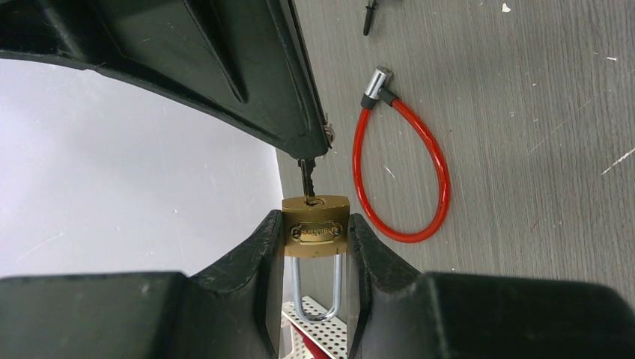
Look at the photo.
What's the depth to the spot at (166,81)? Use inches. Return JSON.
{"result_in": 4.2}

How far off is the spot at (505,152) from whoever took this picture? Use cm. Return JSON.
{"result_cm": 34.7}

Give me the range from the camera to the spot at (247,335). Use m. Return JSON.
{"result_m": 0.062}

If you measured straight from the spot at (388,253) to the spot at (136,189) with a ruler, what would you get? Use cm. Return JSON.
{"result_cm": 62.1}

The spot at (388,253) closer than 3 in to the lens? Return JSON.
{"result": false}

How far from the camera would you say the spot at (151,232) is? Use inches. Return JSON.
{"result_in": 24.2}

